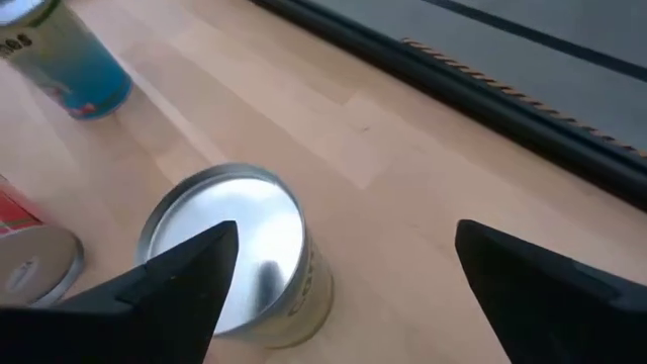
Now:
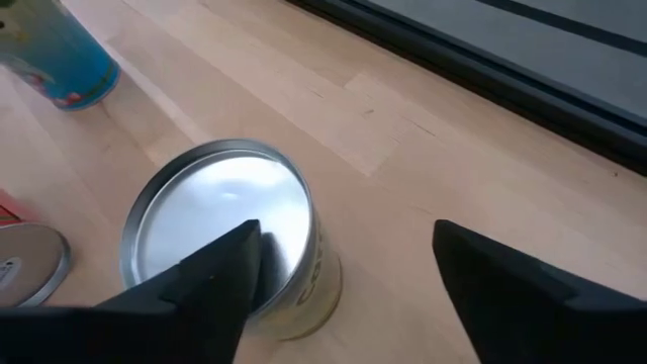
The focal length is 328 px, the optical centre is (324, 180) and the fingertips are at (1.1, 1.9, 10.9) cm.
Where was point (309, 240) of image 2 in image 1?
[301, 256]
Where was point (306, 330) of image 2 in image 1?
[297, 339]
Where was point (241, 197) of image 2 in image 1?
[243, 214]
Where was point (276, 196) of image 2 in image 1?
[273, 215]
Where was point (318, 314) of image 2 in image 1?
[309, 325]
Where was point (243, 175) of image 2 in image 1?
[245, 195]
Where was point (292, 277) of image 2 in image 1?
[284, 291]
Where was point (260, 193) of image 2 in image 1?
[260, 211]
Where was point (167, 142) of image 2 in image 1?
[176, 152]
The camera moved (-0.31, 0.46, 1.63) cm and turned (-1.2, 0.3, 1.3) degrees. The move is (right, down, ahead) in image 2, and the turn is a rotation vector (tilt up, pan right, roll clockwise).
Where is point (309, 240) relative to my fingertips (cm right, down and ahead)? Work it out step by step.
Match in image 1: (301, 256)
Lens distortion: small
Corrected for the turn = (301, 256) rotated by (1.2, -0.3, -1.3) degrees = (301, 249)
Shift in y = 249 - 240 = 9 px, too small to triangulate
Estimated depth ≈ 10.7 cm
Right of the camera = (x - centre x) · depth / focal length = (309 - 324) · 10.7 / 328 = -0.5 cm
Down from the camera = (y - centre y) · depth / focal length = (240 - 180) · 10.7 / 328 = 2.0 cm
Offset = (right, down, depth) - fingertips = (-0.5, 2.0, 10.7) - (1.1, 1.9, 10.9) = (-1.6, 0.1, -0.2) cm
Between the fingers? yes
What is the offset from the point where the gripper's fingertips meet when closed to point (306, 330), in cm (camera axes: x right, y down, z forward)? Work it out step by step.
Match in image 1: (297, 339)
Lens distortion: small
Corrected for the turn = (297, 339) rotated by (1.2, -0.3, -1.3) degrees = (299, 331)
Shift in x = 299 - 306 = -7 px, too small to triangulate
Estimated depth ≈ 16.6 cm
Right of the camera = (x - centre x) · depth / focal length = (306 - 324) · 16.6 / 328 = -0.9 cm
Down from the camera = (y - centre y) · depth / focal length = (330 - 180) · 16.6 / 328 = 7.6 cm
Offset = (right, down, depth) - fingertips = (-0.9, 7.6, 16.6) - (1.1, 1.9, 10.9) = (-2.0, 5.7, 5.7) cm
Between the fingers? no
